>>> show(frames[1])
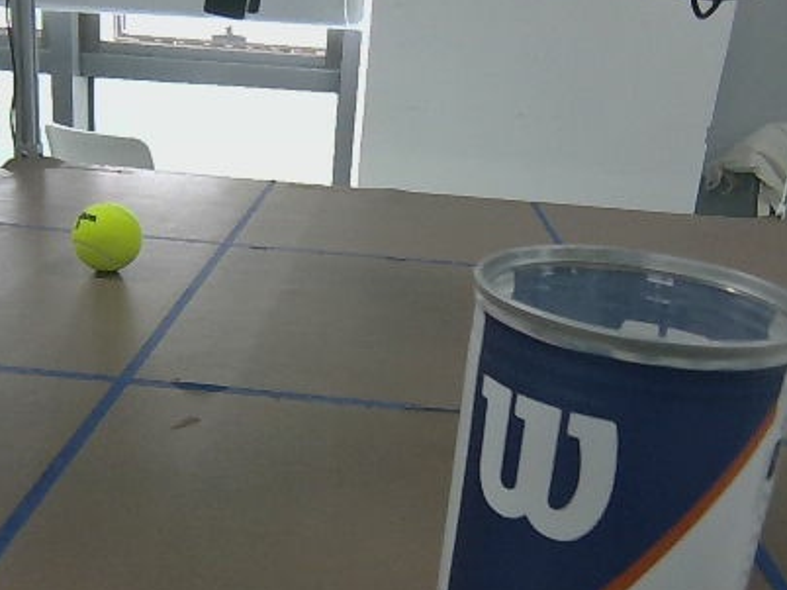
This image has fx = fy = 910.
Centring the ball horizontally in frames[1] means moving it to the right.
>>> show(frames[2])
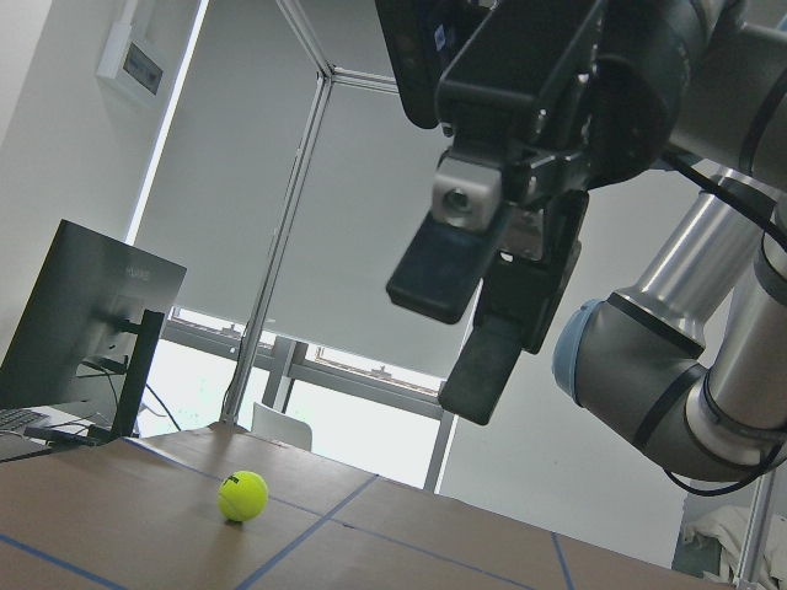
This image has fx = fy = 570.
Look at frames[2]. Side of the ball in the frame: left.
